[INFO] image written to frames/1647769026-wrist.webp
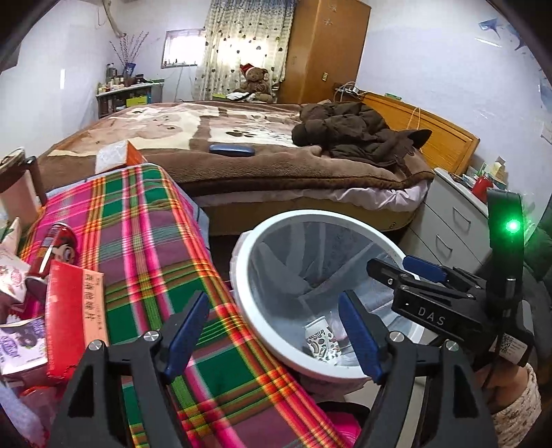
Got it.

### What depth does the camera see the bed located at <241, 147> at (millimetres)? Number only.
640

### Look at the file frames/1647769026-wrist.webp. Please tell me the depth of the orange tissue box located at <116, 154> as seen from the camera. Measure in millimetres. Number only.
333

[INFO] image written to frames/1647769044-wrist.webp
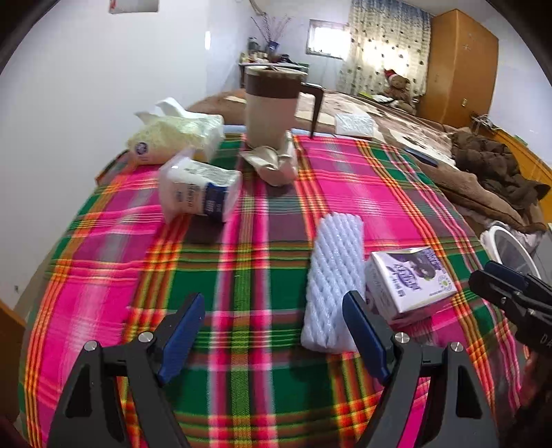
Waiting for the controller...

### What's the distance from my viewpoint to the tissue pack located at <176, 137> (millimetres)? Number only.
241

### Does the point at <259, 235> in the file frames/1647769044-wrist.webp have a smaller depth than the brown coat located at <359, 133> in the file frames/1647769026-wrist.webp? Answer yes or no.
yes

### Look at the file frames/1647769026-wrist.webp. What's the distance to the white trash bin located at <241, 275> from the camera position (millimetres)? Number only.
205

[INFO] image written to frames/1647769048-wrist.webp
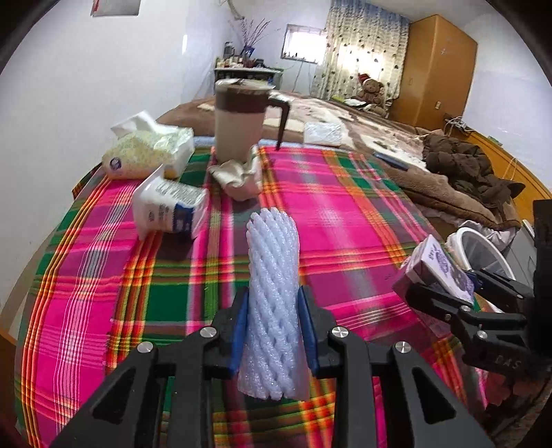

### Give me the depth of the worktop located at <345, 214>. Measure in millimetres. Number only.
270

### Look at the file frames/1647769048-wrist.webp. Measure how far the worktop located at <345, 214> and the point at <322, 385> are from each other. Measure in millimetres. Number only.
210

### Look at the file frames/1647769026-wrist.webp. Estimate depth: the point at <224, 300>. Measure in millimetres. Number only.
185

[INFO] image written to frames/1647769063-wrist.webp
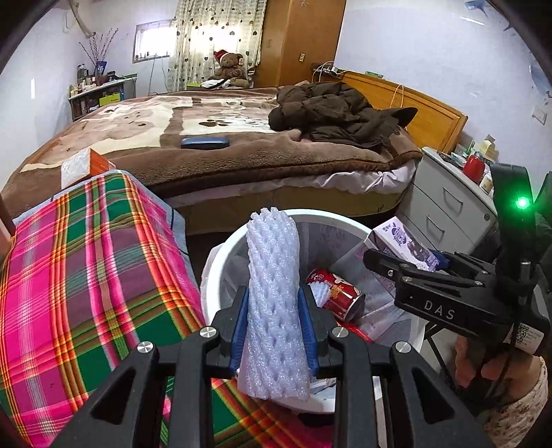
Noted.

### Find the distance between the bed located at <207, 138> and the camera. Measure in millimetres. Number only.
576

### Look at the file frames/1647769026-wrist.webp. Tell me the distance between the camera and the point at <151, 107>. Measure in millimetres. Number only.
1179

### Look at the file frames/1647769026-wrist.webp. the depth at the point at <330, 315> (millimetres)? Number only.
352

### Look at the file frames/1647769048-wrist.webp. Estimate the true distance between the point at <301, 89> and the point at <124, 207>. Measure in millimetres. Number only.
2607

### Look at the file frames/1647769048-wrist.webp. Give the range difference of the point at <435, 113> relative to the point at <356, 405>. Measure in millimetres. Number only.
1254

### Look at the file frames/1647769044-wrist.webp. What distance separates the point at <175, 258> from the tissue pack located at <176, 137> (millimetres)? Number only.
178

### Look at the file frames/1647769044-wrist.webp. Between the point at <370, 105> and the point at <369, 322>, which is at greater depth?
point at <370, 105>

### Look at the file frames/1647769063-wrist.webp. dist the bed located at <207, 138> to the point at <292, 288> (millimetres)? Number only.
612

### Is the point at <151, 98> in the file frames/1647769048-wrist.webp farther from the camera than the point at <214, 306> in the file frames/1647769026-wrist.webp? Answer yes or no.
yes

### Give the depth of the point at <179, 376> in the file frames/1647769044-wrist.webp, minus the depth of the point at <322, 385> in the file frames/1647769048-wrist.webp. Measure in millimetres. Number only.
-21

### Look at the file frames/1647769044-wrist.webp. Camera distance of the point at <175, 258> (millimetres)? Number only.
163

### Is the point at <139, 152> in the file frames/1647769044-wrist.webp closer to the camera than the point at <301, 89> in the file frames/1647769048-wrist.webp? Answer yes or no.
yes

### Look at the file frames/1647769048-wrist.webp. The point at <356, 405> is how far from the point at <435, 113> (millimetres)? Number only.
2313

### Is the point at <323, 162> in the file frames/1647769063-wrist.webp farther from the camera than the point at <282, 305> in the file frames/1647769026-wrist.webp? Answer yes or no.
yes

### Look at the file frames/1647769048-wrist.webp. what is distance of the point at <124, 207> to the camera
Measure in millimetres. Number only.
221

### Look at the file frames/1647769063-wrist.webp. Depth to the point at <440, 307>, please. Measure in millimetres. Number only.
87

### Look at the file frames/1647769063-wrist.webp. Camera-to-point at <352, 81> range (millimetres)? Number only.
1212

